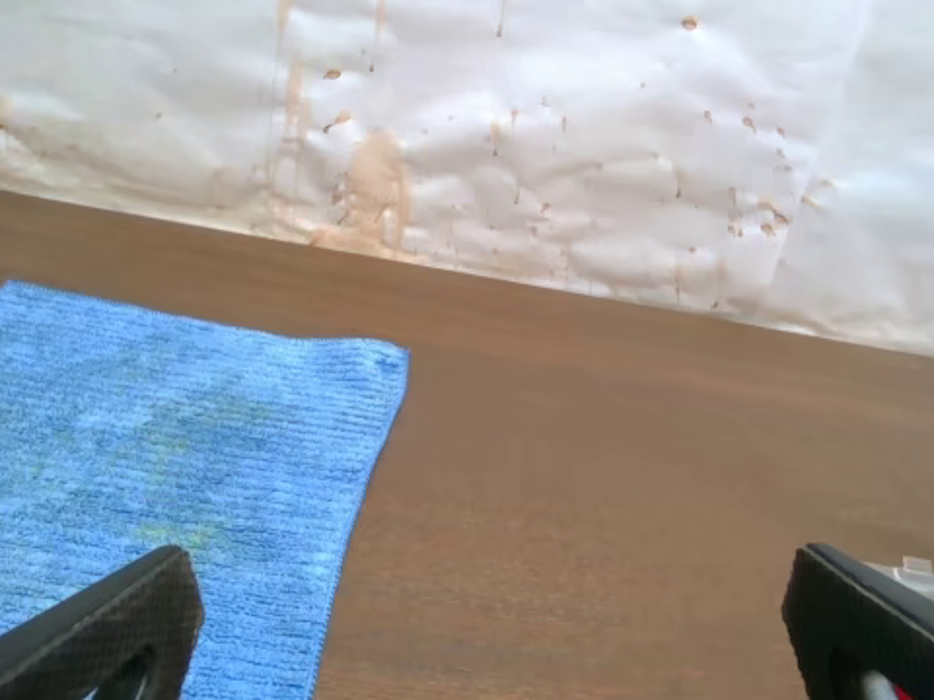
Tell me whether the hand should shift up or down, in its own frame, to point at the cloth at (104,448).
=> down
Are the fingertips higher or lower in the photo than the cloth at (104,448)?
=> lower
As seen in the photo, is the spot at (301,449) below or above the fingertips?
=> above
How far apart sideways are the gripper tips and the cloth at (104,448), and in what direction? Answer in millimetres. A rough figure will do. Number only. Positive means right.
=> -213
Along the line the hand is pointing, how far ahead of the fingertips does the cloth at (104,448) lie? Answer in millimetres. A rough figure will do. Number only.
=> 193
